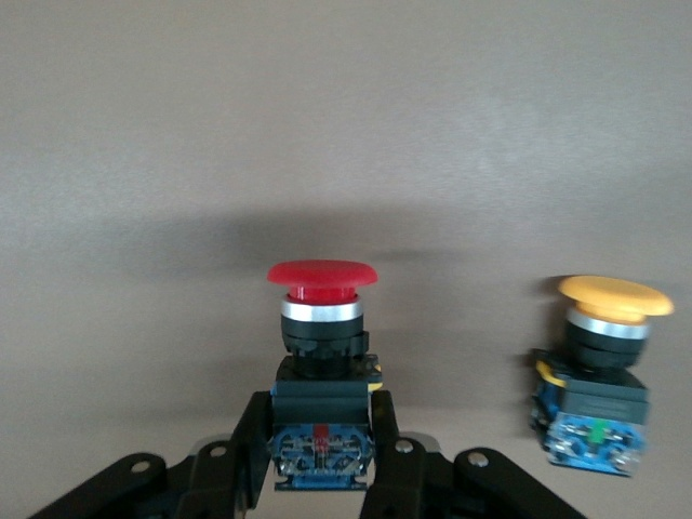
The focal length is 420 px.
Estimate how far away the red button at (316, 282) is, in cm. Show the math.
Real span ≈ 3.6 cm
Edges: (270, 282), (375, 282)
Span in pixels = 375 − 270 = 105 px
Distance from the camera = focal length × real span / span in pixels = 420 × 3.6 / 105 = 14.4 cm
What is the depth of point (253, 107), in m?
0.19
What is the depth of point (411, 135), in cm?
18.5
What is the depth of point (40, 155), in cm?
20.6
